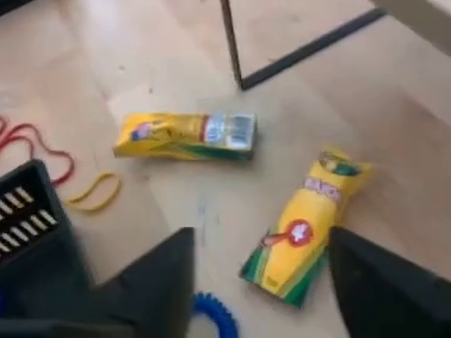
After trading the spots of the yellow crayon pack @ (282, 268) and the yellow packet @ (193, 137), which way would the yellow crayon pack have moved in the picture, left or right?
=> left
Quick one: tapping the yellow crayon pack to move it nearer the blue coil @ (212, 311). left or right side, as seen in the image?
=> right
Sliding a ruler held flat across the picture from its top edge downward, which of the yellow crayon pack or the yellow packet @ (193, 137) does the ruler reach first?
=> the yellow packet
